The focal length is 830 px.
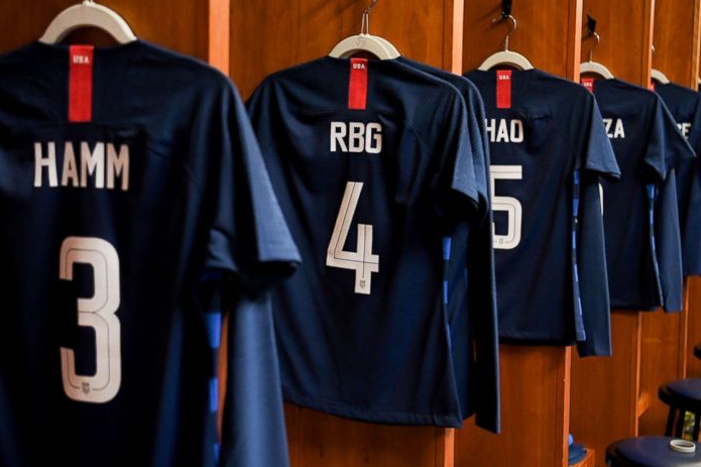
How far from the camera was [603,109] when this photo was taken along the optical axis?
3.23 meters

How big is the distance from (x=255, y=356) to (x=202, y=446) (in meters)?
0.15

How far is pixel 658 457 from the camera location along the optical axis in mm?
2435

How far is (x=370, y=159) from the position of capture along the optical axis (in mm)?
1923

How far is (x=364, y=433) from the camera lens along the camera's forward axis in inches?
82.8

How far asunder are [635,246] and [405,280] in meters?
1.64

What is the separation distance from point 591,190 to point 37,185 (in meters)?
1.79

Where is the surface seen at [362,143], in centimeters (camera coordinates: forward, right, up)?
(192, 3, 21)

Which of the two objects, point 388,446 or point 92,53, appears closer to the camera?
point 92,53

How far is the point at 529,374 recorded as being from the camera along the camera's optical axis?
8.95 ft

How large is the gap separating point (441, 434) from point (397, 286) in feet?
1.25

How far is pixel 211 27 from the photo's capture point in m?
1.25

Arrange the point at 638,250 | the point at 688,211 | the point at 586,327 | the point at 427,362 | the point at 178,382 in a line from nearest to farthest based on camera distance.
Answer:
the point at 178,382 → the point at 427,362 → the point at 586,327 → the point at 638,250 → the point at 688,211

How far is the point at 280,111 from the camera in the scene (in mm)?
1923

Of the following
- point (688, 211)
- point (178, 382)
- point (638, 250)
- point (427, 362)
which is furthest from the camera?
point (688, 211)

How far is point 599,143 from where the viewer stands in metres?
2.52

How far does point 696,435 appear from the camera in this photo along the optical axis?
4105 millimetres

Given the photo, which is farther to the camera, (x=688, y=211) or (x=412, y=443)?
(x=688, y=211)

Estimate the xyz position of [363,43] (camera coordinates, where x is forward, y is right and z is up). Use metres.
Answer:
(1.91, 0.03, 0.44)

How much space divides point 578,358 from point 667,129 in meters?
1.00

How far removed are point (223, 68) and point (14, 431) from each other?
69 centimetres

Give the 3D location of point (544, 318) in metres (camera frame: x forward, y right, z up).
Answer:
(2.60, 0.59, -0.26)
